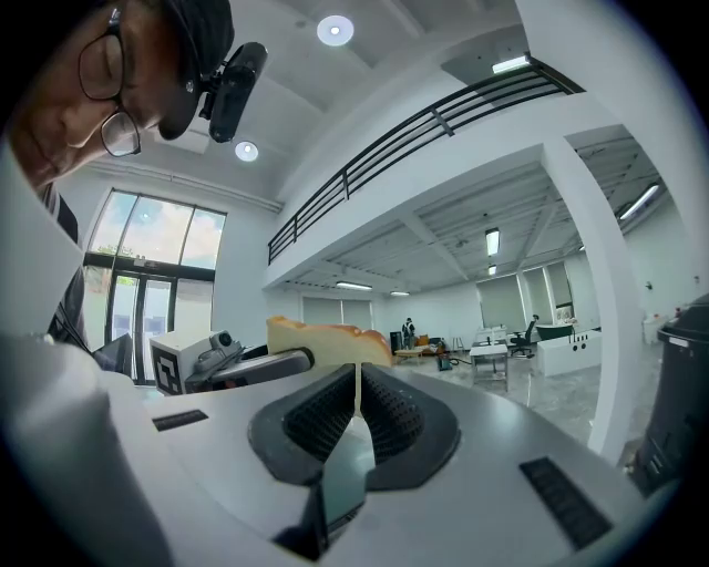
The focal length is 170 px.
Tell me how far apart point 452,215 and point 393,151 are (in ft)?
3.75

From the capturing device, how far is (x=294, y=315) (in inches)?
178.78

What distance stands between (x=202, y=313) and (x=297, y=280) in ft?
8.31

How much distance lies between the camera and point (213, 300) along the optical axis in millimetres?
3148

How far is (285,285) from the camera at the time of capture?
4441 mm

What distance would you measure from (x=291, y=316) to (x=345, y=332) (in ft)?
15.63

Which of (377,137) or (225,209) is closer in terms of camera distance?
(377,137)

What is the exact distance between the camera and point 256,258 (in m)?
4.06

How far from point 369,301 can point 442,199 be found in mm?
5688

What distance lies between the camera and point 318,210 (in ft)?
9.02

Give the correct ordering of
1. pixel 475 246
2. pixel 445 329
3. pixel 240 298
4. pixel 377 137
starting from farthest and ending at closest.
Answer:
1. pixel 445 329
2. pixel 240 298
3. pixel 475 246
4. pixel 377 137

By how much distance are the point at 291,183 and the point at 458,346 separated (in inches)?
294.31

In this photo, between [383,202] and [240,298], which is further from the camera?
[240,298]

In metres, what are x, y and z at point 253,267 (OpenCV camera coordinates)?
(-2.669, -0.392, 3.956)

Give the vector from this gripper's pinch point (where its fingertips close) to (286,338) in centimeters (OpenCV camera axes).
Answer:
(-6.9, 0.8, 6.4)

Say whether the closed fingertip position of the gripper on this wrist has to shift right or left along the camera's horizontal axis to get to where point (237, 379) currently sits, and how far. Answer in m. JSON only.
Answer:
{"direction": "left", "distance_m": 0.115}

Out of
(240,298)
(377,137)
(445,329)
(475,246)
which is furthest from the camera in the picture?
(445,329)

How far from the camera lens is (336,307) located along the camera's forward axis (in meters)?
5.89

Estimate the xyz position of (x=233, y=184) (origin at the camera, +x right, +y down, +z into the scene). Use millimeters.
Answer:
(-3506, -2808, 3761)

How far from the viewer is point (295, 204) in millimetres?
3783

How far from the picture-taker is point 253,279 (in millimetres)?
3893

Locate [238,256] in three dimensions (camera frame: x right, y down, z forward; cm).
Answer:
(-298.0, -66.6, 374.2)

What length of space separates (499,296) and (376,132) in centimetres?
624.6

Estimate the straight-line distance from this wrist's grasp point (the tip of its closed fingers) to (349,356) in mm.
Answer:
57

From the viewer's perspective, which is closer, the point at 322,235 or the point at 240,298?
the point at 322,235

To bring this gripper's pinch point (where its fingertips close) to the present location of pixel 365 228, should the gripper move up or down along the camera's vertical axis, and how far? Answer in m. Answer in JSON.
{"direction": "up", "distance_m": 0.659}

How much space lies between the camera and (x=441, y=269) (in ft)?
14.13
